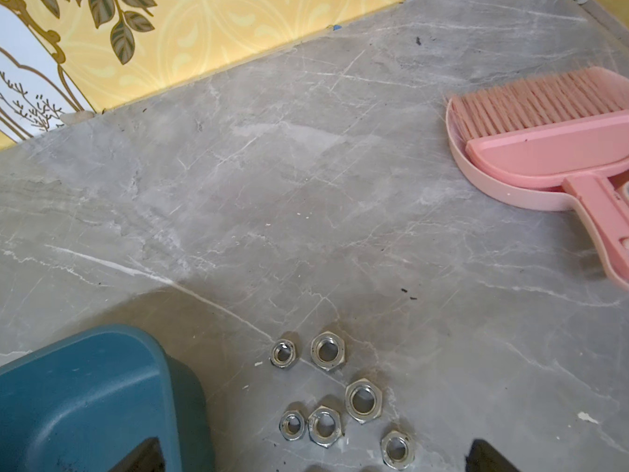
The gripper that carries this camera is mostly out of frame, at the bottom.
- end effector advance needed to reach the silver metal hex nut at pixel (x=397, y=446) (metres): 0.07
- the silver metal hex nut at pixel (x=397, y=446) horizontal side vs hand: right
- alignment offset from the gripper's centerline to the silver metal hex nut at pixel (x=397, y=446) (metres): right 0.06; down 0.09
